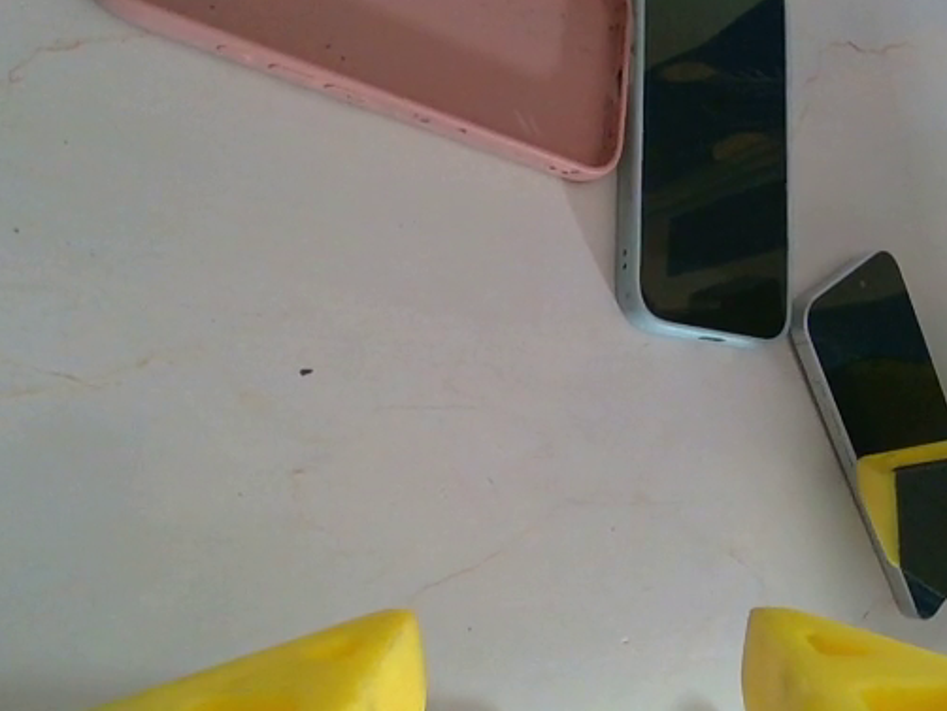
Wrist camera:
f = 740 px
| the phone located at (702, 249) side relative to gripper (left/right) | right |
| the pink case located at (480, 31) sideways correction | left: 30 mm |
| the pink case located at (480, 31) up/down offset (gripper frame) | up: 68 mm |
